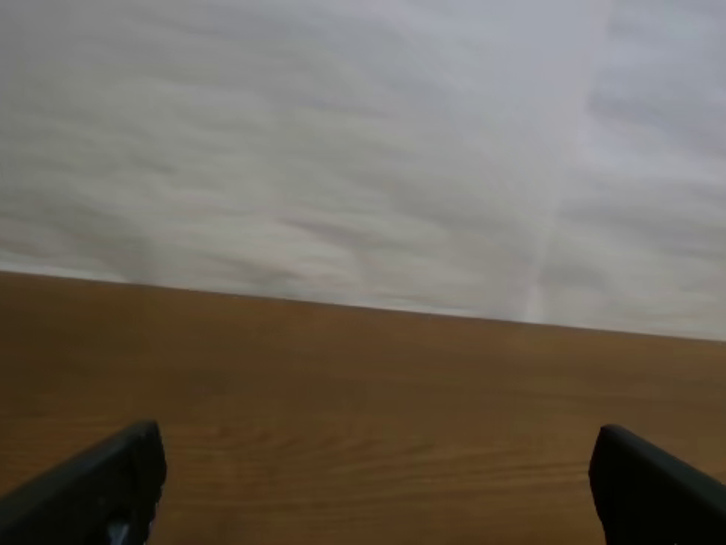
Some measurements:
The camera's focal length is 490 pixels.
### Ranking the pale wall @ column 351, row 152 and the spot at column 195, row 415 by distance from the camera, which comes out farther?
The pale wall @ column 351, row 152 lies farther out.

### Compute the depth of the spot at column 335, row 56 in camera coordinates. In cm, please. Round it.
I'd estimate 55 cm.

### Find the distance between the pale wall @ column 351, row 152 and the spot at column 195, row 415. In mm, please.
343 mm or so.

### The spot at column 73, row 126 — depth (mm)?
Roughly 575 mm.

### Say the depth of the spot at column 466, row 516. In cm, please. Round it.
Roughly 37 cm.

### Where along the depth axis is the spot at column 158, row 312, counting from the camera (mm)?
Depth: 604 mm.

